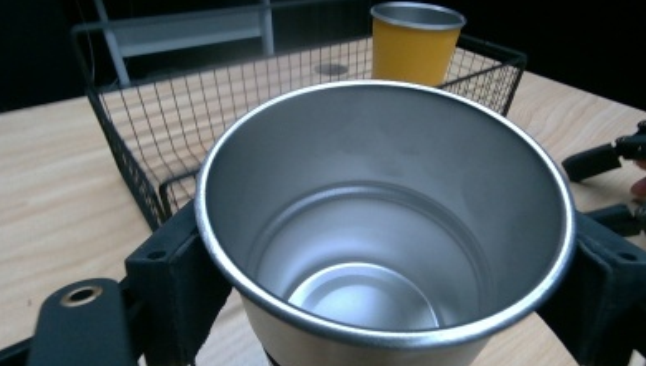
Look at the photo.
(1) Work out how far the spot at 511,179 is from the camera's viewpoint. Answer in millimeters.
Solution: about 82 mm
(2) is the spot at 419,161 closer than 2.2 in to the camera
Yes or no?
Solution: no
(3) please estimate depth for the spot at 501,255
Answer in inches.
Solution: about 3.4 in
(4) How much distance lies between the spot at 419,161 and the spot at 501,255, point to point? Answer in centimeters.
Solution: about 3.3 cm
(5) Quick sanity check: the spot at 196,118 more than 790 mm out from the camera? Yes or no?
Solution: no
